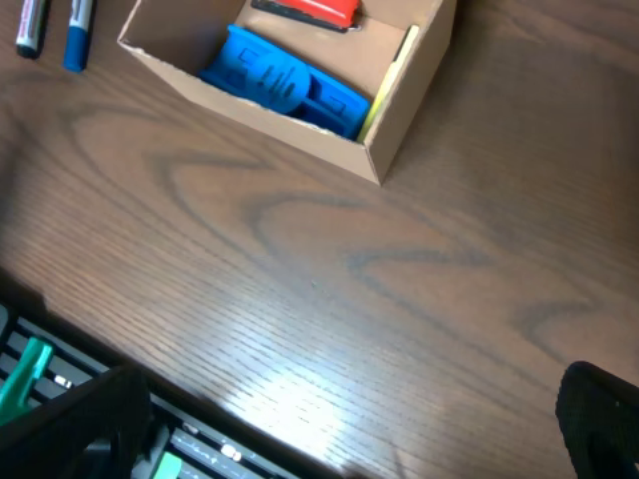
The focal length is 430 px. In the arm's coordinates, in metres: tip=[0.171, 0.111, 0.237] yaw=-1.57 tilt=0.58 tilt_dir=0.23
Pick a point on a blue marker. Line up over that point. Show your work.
Blue marker: at (77, 51)
Spot straight below the gripper: (396, 325)
Error right in the picture ≈ -0.291 m
Error up in the picture ≈ 0.243 m
Picture right, in the arm's axes = (cos(yaw), sin(yaw)) = (cos(-1.57), sin(-1.57)) = (0.001, -1.000)
Picture up, in the arm's axes = (-sin(yaw), cos(yaw)) = (1.000, 0.001)
Move = error right · picture right + error up · picture up = -0.291 · (0.001, -1.000) + 0.243 · (1.000, 0.001) = (0.243, 0.291) m
Target = tip + move = (0.171, 0.111) + (0.243, 0.291) = (0.414, 0.402) m
Distance to move = √(0.243² + 0.291²) = 0.379 m
Already lined up (within 0.02 m)? 0.379 ≥ 0.02, so no
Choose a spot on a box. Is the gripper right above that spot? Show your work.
Box: at (175, 28)
Spot straight below the gripper: (396, 325)
Error right in the picture ≈ -0.167 m
Error up in the picture ≈ 0.225 m
Picture right, in the arm's axes = (cos(yaw), sin(yaw)) = (cos(-1.57), sin(-1.57)) = (0.001, -1.000)
Picture up, in the arm's axes = (-sin(yaw), cos(yaw)) = (1.000, 0.001)
Move = error right · picture right + error up · picture up = -0.167 · (0.001, -1.000) + 0.225 · (1.000, 0.001) = (0.225, 0.167) m
Target = tip + move = (0.171, 0.111) + (0.225, 0.167) = (0.396, 0.278) m
Distance to move = √(0.225² + 0.167²) = 0.280 m
Lined up (within 0.02 m)? 0.280 ≥ 0.02, so no
